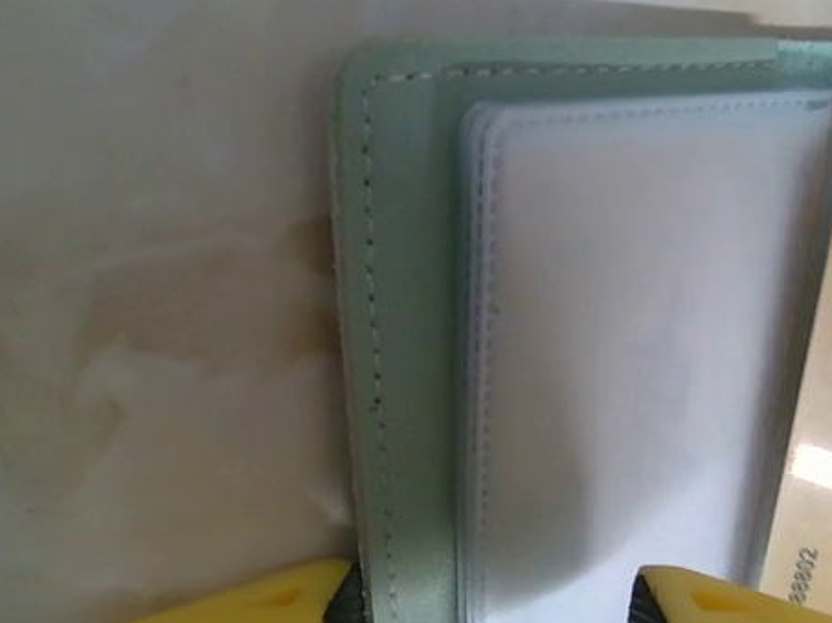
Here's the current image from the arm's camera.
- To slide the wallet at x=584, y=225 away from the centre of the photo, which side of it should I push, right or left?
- Left
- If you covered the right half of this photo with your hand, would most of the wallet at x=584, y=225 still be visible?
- No
